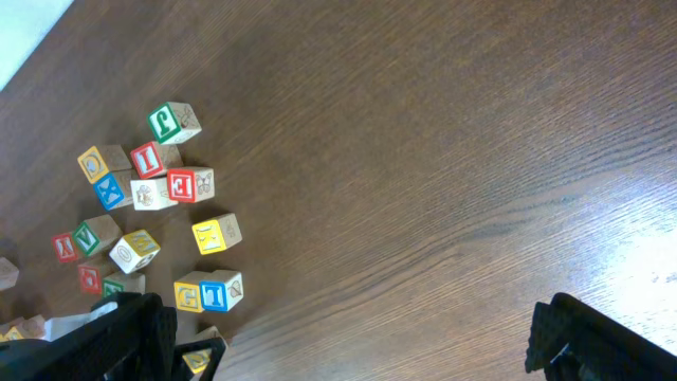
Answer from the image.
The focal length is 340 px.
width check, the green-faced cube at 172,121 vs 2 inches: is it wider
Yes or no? No.
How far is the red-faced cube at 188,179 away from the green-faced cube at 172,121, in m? That's roughly 0.055 meters.
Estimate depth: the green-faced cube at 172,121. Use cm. Its depth is about 31.4 centimeters.
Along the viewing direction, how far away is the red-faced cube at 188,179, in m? About 0.321 meters from the camera.
